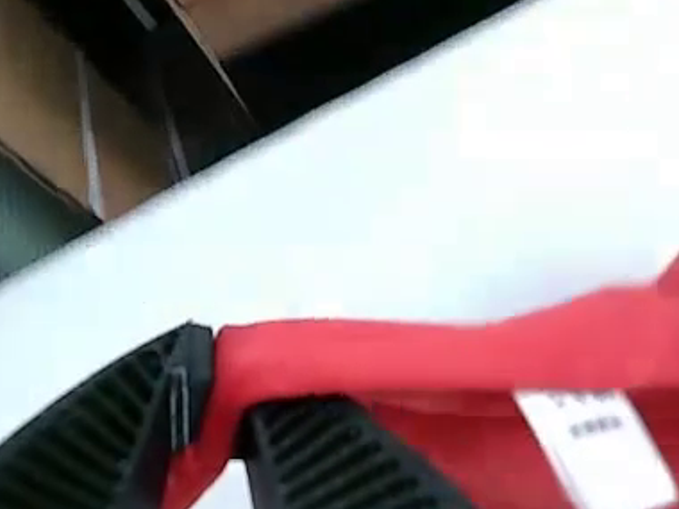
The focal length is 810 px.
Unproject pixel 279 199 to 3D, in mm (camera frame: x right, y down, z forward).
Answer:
(-34, -32, 462)

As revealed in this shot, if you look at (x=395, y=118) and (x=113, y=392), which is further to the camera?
(x=395, y=118)

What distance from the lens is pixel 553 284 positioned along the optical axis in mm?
397

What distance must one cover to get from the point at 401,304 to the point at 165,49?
1666mm

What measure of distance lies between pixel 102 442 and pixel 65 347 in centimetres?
38.5

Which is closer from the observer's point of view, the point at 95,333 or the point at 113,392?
the point at 113,392

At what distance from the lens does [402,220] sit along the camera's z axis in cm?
43.4

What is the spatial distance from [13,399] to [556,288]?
30.1 centimetres

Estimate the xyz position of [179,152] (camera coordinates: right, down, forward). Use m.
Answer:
(-0.350, -0.224, 1.754)

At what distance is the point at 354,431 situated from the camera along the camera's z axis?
107 millimetres

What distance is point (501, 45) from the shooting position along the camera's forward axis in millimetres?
466

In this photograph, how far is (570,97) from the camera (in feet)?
1.441

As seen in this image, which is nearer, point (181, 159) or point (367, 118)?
point (367, 118)

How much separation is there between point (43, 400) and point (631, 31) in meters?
0.378

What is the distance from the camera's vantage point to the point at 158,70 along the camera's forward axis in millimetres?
1902

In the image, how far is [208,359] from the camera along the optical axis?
12.2 cm

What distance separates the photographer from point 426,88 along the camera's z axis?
467 mm
